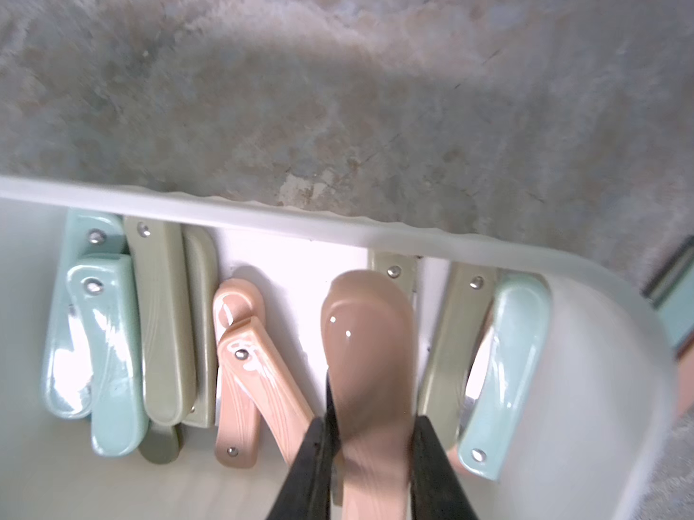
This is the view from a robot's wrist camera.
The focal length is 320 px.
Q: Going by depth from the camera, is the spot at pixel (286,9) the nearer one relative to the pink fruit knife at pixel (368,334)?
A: no
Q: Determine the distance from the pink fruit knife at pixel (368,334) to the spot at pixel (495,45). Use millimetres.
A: around 116 millimetres
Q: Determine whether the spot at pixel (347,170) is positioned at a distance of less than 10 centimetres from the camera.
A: no
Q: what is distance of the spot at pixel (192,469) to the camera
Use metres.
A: around 0.170 metres
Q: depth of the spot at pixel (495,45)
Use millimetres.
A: around 121 millimetres
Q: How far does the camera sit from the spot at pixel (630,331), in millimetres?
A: around 89 millimetres
